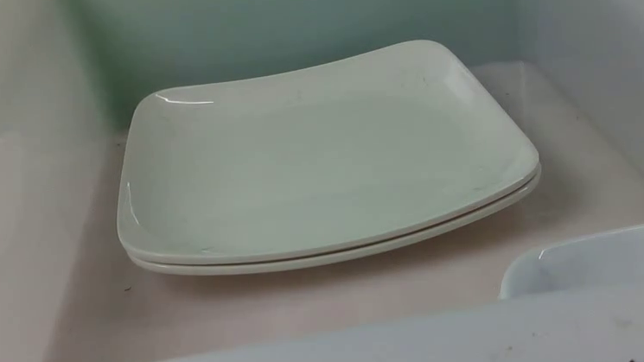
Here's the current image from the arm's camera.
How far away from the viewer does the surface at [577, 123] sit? 0.510 m
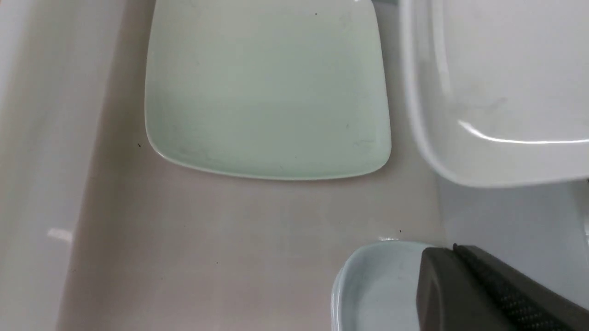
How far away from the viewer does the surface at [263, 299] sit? 0.360 m
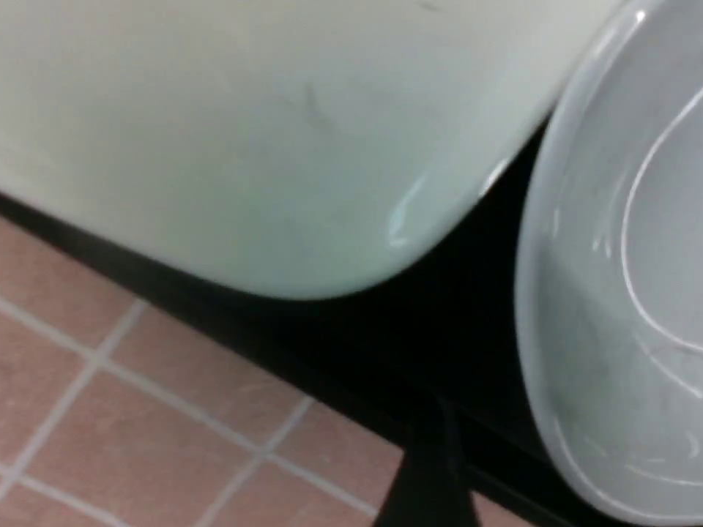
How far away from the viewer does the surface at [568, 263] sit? 0.151 m
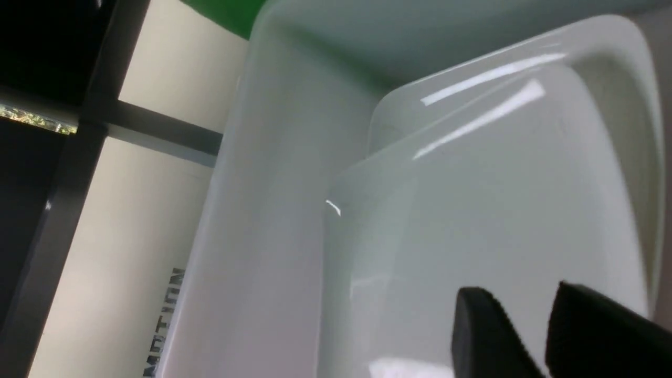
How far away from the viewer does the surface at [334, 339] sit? 0.430 m
